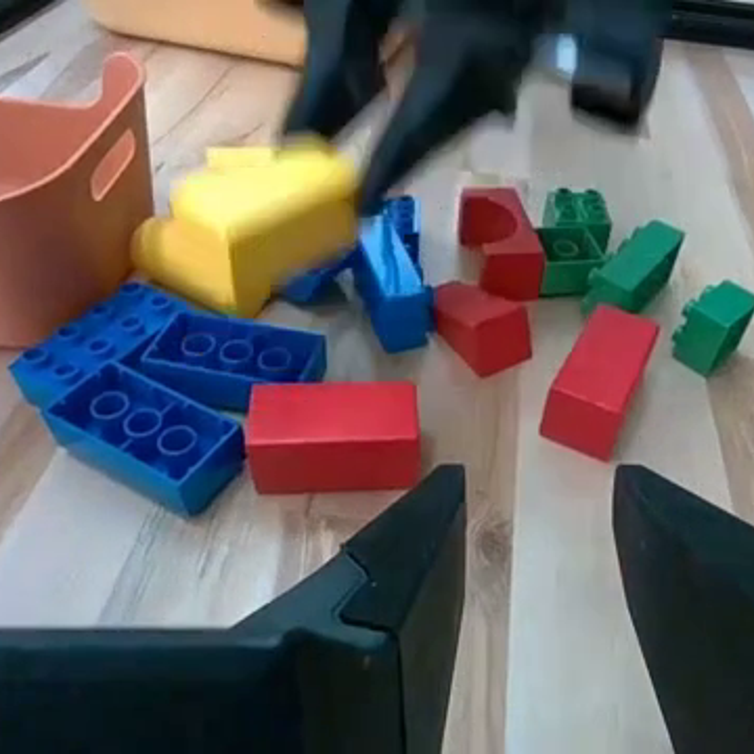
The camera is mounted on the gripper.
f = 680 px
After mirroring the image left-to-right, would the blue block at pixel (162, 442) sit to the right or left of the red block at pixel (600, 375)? Right.
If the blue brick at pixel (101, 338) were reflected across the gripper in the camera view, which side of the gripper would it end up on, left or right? Right.
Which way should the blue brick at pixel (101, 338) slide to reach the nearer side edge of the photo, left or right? Left.
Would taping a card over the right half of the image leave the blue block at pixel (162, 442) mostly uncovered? Yes.
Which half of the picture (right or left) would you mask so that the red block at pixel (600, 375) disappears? Right.
